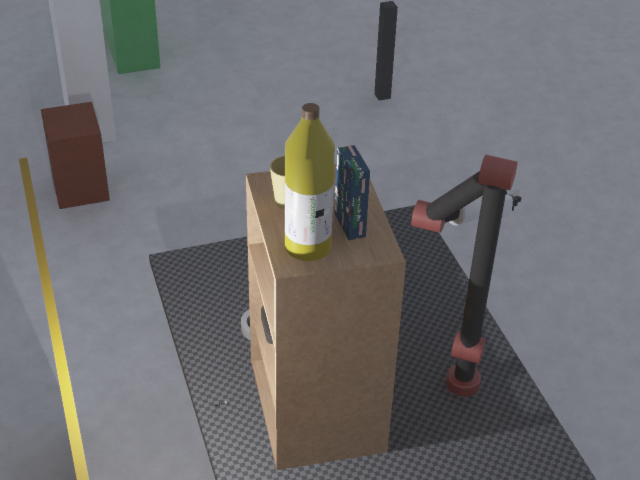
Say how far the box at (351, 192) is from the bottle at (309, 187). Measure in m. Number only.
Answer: 0.11
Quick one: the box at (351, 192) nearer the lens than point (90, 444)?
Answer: yes
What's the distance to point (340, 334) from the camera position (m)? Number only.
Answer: 2.08
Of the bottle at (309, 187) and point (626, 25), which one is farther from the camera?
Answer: point (626, 25)
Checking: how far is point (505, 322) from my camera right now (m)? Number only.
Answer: 3.59
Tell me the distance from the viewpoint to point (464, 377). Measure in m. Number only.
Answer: 2.46
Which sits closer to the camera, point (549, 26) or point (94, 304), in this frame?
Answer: point (94, 304)
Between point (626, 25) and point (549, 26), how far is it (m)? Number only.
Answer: 0.38
